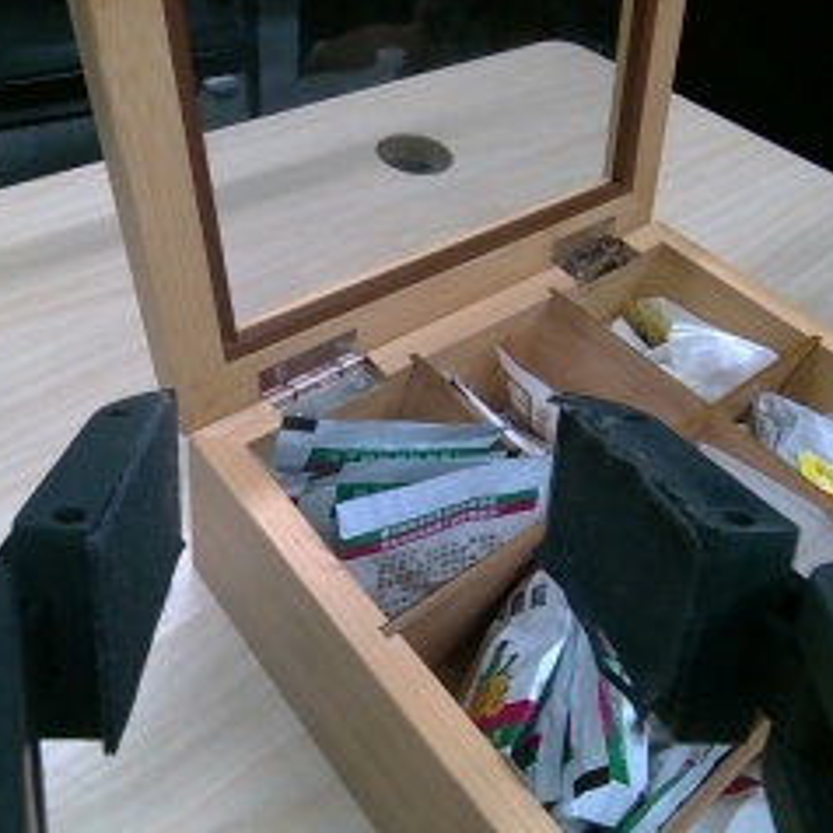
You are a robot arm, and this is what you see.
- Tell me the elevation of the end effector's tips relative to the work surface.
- ~15.7cm
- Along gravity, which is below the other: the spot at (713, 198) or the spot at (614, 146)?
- the spot at (713, 198)
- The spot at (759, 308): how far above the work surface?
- ~7.1cm
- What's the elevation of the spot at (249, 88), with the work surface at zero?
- ~15.0cm
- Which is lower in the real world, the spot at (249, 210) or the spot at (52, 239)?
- the spot at (52, 239)
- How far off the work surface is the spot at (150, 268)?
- ~12.1cm
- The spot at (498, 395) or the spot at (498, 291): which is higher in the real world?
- the spot at (498, 291)
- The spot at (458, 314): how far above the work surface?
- ~7.3cm
